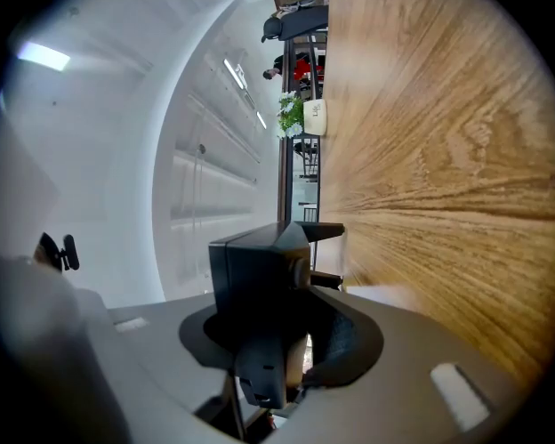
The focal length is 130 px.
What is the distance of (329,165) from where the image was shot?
1.254 feet

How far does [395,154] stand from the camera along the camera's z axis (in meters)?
0.078

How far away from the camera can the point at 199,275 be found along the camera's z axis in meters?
3.092

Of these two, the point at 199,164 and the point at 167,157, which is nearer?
the point at 167,157

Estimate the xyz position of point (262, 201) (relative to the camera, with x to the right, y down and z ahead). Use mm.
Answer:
(-694, -965, 6243)

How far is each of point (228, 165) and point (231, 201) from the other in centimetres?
133.5

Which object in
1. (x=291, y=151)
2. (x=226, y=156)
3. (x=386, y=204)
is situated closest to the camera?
(x=386, y=204)

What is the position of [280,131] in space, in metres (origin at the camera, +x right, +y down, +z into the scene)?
(0.009, -0.308, 0.403)

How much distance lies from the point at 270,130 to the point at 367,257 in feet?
21.377

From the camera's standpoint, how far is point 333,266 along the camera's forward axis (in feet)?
0.918

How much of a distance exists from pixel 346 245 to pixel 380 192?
11.6cm

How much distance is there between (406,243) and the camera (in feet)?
0.228

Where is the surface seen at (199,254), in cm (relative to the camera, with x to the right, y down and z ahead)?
(-200.9, 82.9, 315.3)

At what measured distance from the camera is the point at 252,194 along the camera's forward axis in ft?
20.427

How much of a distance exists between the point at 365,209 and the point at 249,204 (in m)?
6.364

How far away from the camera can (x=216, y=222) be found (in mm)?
4051

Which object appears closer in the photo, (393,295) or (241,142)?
(393,295)

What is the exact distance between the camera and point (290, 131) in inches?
15.32

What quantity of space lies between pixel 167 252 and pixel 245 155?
5199 mm

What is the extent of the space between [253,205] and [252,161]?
2070 millimetres

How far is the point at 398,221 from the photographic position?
0.259 feet

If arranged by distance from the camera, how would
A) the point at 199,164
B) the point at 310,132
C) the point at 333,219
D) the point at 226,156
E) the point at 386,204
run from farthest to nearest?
the point at 226,156 > the point at 199,164 > the point at 310,132 > the point at 333,219 > the point at 386,204

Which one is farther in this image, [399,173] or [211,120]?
[211,120]
